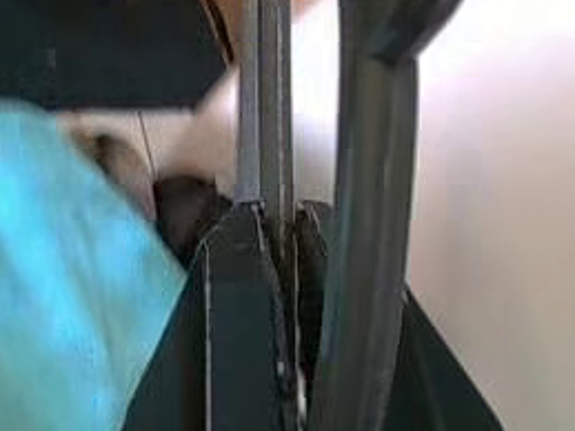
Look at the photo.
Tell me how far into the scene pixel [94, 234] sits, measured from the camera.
It's roughly 0.373 metres from the lens.
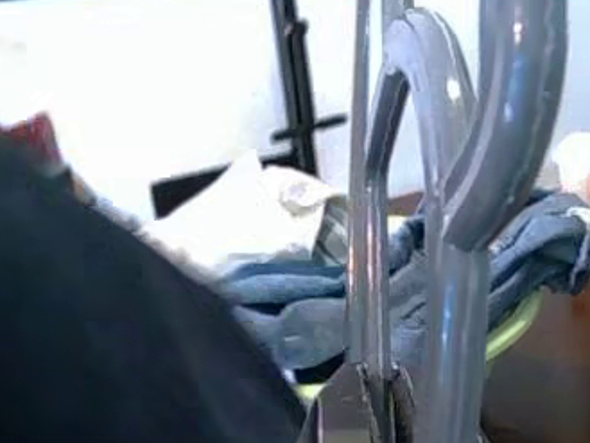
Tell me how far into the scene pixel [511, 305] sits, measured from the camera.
It's roughly 0.413 metres from the lens.
